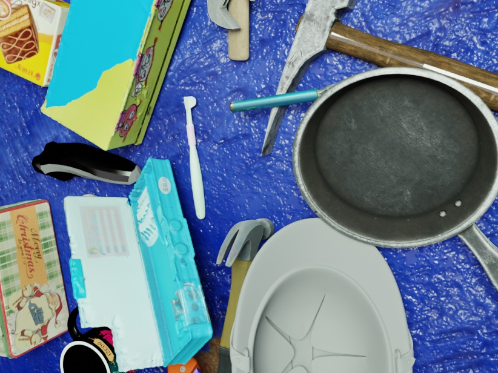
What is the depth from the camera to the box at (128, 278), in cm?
62.9
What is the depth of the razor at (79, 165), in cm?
75.1
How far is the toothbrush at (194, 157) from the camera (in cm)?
69.2
